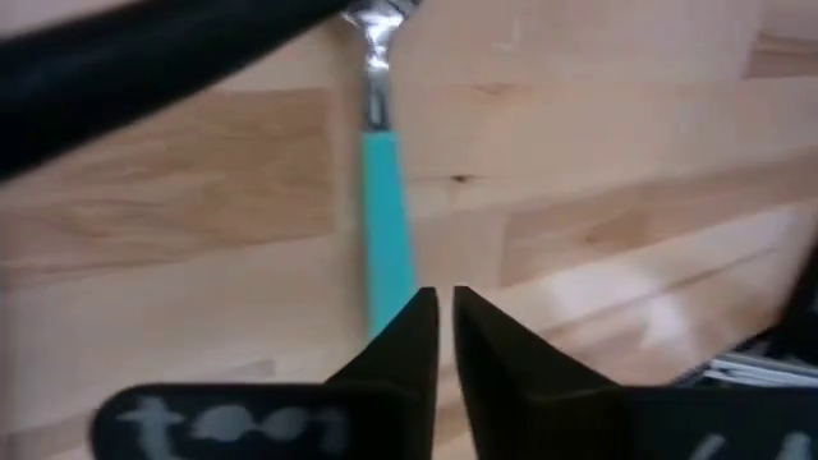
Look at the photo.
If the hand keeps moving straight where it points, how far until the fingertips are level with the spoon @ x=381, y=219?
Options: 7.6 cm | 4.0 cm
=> 4.0 cm
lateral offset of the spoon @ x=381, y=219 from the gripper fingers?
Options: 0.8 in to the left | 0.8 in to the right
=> 0.8 in to the left
